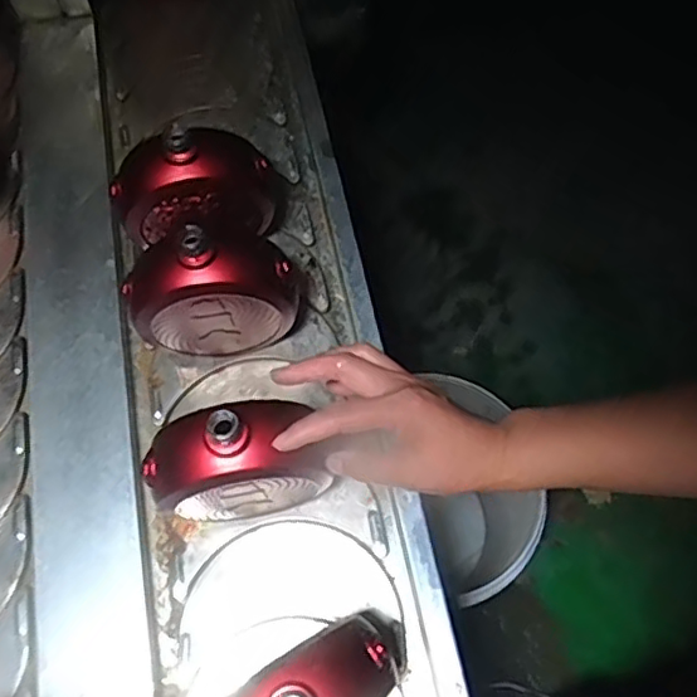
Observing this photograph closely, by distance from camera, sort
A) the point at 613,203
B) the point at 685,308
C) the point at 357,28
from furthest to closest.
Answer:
the point at 685,308 > the point at 613,203 > the point at 357,28

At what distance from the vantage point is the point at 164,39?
81.3 centimetres

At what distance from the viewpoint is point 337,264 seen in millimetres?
695

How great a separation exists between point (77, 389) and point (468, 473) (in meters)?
0.37

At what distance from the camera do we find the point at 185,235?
53.4cm

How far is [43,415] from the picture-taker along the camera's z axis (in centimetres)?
62.8

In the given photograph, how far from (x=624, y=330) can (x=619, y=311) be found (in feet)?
0.16

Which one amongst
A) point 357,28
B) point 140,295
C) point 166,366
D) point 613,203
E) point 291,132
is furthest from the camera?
point 613,203

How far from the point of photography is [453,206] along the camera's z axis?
142.3 centimetres

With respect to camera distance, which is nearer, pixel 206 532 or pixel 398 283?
pixel 206 532

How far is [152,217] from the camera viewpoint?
24.08 inches

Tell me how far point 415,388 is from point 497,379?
0.99 metres

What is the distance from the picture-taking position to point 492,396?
972 millimetres

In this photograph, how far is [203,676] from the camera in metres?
0.56

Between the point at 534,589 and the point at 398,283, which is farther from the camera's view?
the point at 398,283

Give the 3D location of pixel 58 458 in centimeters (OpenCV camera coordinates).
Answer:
(-25.0, 9.5, 61.1)

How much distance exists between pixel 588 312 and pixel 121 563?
3.596ft

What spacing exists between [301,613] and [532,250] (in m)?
1.09

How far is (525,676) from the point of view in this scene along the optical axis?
3.781 feet

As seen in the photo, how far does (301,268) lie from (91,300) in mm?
200

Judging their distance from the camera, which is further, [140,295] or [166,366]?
[166,366]

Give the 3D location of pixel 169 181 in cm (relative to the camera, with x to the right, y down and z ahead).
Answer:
(-14.9, -13.9, 59.0)

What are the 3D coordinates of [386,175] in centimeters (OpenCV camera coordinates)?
(7.6, -34.1, 140.0)
